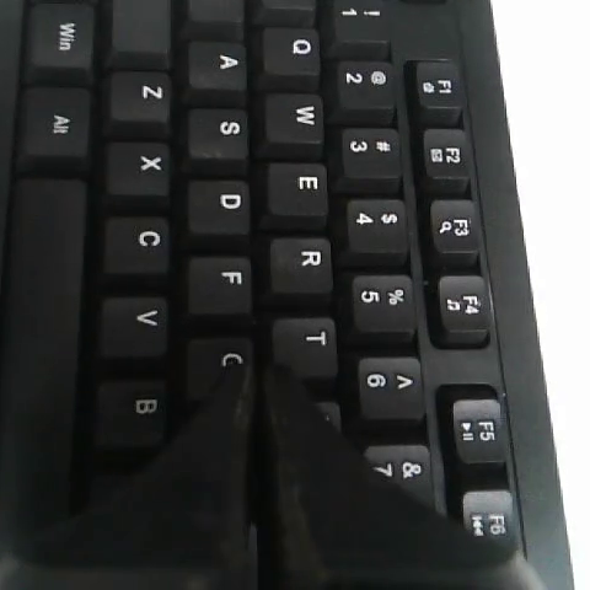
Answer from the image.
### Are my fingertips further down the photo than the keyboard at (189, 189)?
yes

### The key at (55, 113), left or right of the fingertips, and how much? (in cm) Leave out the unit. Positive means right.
-4.8

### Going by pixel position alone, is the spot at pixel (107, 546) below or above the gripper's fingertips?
below

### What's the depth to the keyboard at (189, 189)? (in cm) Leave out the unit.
14.5

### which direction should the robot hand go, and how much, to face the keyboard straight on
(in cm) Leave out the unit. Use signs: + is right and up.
(-1.5, +4.1)

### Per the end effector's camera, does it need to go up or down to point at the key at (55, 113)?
up

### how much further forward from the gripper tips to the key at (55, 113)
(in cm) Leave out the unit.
5.1

